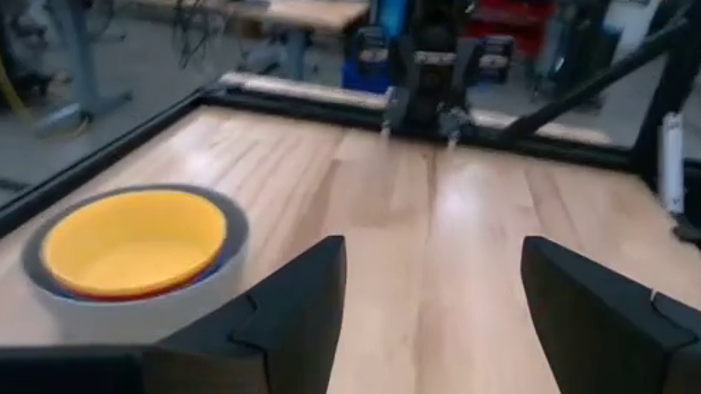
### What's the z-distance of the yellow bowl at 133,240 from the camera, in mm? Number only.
396

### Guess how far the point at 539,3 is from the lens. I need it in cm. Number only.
323.3

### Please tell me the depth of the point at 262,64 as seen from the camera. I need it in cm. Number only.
302.5

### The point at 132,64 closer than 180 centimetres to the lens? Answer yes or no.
no

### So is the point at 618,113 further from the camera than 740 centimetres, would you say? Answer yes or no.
no

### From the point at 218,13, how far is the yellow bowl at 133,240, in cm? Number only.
183.0

